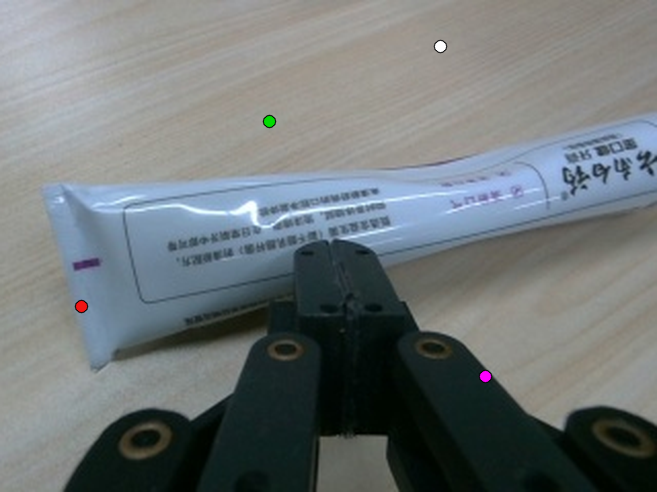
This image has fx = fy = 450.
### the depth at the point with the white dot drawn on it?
The camera is 0.189 metres from the point with the white dot drawn on it.

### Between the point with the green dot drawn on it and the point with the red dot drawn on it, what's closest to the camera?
Should be the point with the red dot drawn on it.

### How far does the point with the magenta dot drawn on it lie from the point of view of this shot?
The camera is 0.066 metres from the point with the magenta dot drawn on it.

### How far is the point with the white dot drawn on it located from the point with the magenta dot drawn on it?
0.162 metres or so.

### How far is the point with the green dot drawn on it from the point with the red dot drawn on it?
They're about 0.088 metres apart.

